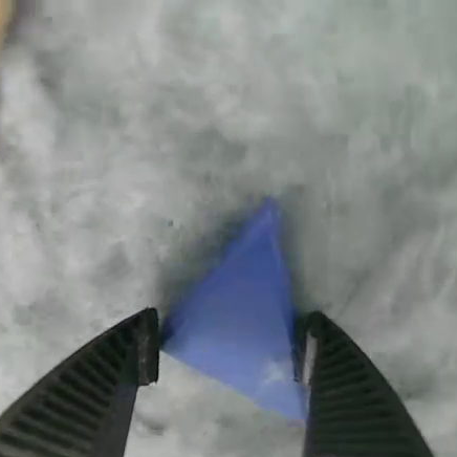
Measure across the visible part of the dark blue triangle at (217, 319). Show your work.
Physical size ≈ 3.2 cm
Edge pixels: (164, 327), (293, 309)
Size in pixels = sqrt((293 - 164)^2 + (327 - 309)^2) = 130 px
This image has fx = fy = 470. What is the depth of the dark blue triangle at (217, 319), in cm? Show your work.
Depth = focal length * physical size / size in pixels = 470 * 3.2 / 130 = 11.6 cm
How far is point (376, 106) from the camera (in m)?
0.09
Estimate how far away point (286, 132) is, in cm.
9.4
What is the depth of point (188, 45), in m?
0.09
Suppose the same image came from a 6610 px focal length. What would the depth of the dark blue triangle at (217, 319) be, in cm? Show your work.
Depth = focal length * physical size / size in pixels = 6610 * 3.2 / 130 = 162.7 cm
